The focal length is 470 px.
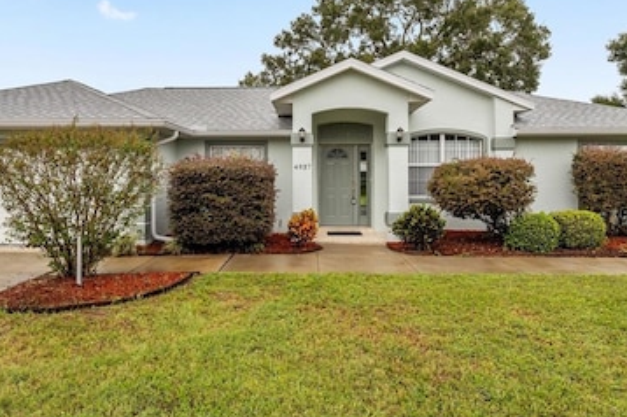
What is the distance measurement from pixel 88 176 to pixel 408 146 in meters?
7.95

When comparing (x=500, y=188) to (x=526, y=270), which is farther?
(x=500, y=188)

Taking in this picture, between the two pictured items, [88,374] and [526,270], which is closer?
[88,374]

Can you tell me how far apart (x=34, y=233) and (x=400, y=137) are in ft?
26.9

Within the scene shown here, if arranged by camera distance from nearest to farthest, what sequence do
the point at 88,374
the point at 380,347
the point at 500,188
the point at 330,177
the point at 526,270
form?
the point at 88,374, the point at 380,347, the point at 526,270, the point at 500,188, the point at 330,177

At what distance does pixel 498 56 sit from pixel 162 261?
24.3m

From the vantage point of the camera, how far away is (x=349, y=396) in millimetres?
3579

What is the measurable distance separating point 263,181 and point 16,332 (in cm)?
558

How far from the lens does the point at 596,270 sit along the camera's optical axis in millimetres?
8236

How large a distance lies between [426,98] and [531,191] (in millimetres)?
3201

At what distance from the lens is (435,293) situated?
21.4 ft

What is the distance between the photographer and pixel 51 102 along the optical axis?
10700 mm

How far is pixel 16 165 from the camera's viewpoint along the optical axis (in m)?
6.10

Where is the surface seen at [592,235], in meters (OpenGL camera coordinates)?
(5.79, -0.55, -10.06)

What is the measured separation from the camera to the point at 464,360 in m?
4.29

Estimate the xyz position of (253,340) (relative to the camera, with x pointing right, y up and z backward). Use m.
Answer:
(-0.61, -1.31, -4.67)

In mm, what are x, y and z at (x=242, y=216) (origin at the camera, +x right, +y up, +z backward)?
(-1454, -152, -9458)

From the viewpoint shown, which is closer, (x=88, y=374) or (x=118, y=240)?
(x=88, y=374)

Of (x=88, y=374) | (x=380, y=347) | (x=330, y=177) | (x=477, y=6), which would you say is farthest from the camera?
(x=477, y=6)

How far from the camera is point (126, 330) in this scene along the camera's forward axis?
16.2 feet

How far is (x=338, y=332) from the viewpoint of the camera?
499 centimetres

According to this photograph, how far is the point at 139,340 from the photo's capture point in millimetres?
4645

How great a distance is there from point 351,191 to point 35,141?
8327mm
